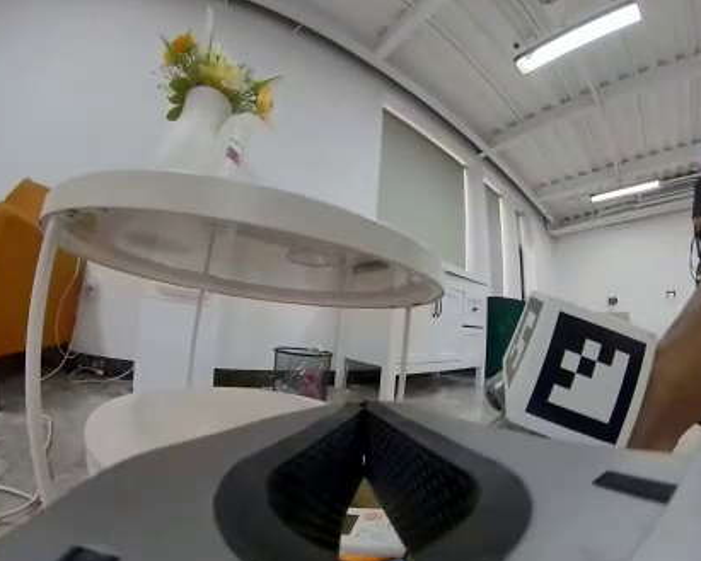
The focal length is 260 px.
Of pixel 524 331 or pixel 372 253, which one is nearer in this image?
pixel 524 331

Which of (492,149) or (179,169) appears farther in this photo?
(492,149)

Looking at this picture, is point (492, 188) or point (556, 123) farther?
point (492, 188)

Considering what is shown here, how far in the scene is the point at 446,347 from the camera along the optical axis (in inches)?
58.33

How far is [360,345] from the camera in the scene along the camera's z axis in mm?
1447

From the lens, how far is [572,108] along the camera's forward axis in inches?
77.92

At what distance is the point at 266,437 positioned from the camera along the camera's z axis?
0.076 m

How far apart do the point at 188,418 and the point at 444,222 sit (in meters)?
2.711

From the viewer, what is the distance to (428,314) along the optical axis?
1420 millimetres

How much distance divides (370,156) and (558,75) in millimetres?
2314

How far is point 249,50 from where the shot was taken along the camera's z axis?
146.1 cm

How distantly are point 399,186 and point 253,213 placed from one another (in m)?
2.323

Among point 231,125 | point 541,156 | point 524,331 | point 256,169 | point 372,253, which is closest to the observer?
point 524,331

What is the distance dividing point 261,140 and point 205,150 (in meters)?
1.421

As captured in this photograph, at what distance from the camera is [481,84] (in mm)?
2172

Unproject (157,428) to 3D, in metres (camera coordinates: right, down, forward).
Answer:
(-0.275, 0.212, 0.291)

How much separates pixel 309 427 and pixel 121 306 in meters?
1.420

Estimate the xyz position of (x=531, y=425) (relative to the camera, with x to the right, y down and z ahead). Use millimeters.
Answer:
(83, 68, 95)

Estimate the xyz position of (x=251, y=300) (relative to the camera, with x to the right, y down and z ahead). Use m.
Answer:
(-0.545, 0.115, 1.372)

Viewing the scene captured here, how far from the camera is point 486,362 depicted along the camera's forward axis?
2.020 m

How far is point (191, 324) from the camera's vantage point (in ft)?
3.023

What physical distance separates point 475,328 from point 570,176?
3.800 meters

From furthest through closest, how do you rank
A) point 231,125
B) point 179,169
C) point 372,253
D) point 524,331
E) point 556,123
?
point 556,123, point 231,125, point 179,169, point 372,253, point 524,331
